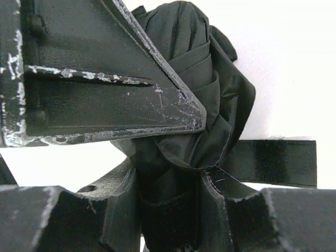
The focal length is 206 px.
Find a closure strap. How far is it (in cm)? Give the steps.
Pixel: (273, 163)
Endpoints: (268, 183), (271, 139)
Size in pixels = sqrt((271 - 268)^2 + (183 - 139)^2) = 44 px
True size: about 3.0 cm
Distance from the camera = focal length * true size / size in pixels = 206 * 3.0 / 44 = 14.0 cm
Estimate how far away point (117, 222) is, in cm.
6.7
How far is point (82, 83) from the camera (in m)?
0.07
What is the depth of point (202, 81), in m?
0.11
